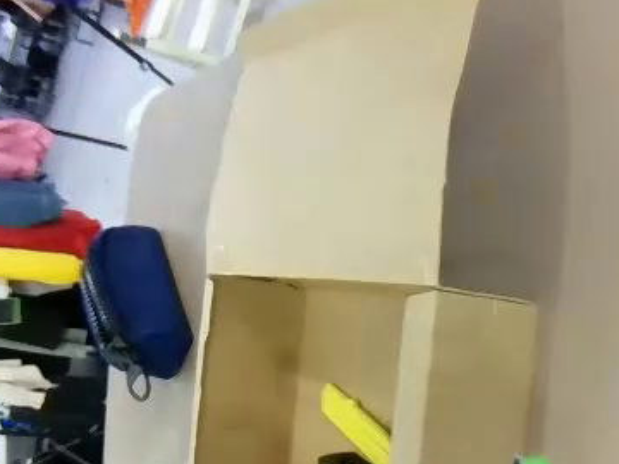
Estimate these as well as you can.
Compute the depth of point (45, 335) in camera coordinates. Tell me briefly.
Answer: Roughly 176.4 cm from the viewpoint.
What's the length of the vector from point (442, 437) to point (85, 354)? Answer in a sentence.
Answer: That's roughly 176.8 cm.
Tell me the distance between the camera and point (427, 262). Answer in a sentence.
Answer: It's roughly 28.8 cm from the lens.
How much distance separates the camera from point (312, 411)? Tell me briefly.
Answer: About 48.1 cm from the camera.
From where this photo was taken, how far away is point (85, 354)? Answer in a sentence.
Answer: It's about 184.4 cm away.
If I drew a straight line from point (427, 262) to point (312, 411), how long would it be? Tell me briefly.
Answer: Straight line: 23.8 cm.
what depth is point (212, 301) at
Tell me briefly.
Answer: Close to 46.4 cm.
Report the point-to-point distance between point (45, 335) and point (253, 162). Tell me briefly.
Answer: approx 156.9 cm
